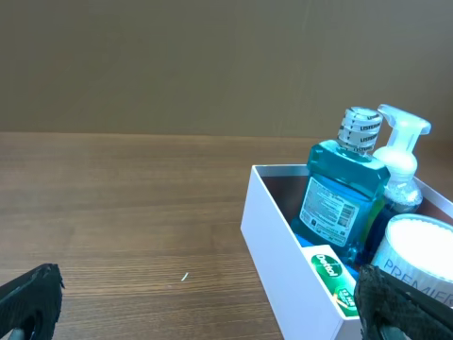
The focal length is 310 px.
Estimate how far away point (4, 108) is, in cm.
55.1
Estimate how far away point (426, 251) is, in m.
0.26
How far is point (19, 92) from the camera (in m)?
0.54
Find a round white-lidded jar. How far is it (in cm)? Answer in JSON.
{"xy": [428, 254], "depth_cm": 25.7}
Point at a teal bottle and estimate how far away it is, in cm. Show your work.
Position in the image: (348, 176)
Endpoints: (309, 173), (382, 193)
Size in pixels = sqrt((382 - 309)^2 + (193 - 173)^2) = 76 px
Actual size ≈ 7.0 cm
Depth = focal length * actual size / size in pixels = 310 * 7.0 / 76 = 28.6 cm
